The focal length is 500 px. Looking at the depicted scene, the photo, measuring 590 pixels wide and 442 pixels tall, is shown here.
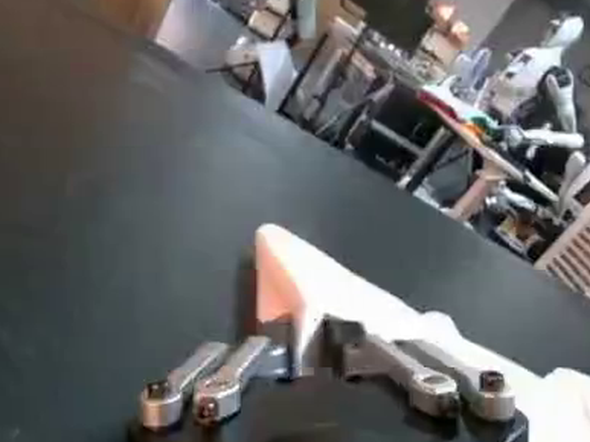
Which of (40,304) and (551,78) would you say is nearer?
(40,304)

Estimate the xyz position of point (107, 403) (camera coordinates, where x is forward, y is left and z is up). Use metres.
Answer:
(0.172, 0.064, -0.062)

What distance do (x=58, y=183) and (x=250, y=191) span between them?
14.8 centimetres

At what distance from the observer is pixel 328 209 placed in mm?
427

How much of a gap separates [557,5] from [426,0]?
557.9 cm

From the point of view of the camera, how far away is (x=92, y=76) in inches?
14.48

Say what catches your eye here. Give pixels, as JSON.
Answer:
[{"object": "white T-shirt", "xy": [369, 304]}]

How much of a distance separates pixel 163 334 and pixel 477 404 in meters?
0.13

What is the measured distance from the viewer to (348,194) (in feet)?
1.60

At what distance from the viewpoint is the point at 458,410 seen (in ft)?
0.47

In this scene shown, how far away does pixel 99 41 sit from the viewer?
0.43 m

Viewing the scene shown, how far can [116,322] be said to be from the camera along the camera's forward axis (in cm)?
20.1

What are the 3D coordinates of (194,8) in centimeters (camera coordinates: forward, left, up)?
(505.3, 102.7, 216.8)

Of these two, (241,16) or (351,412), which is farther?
(241,16)

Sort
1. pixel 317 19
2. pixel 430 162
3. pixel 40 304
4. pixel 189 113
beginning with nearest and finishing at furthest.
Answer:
pixel 40 304 < pixel 189 113 < pixel 430 162 < pixel 317 19

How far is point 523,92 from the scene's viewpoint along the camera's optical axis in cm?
292.7

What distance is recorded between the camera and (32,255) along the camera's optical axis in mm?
204

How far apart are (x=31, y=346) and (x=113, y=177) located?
0.430ft
